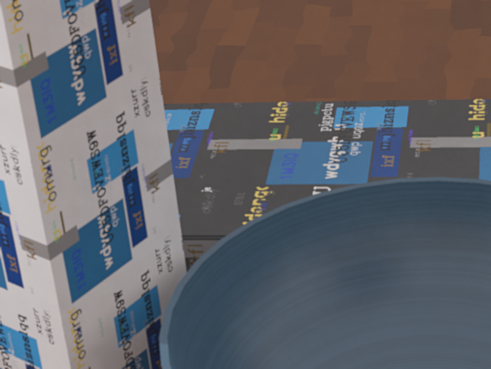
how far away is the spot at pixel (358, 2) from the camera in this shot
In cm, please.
96.5 cm.
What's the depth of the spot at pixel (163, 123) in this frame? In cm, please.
60.1 cm.
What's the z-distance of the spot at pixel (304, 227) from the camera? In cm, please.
65.8 cm.
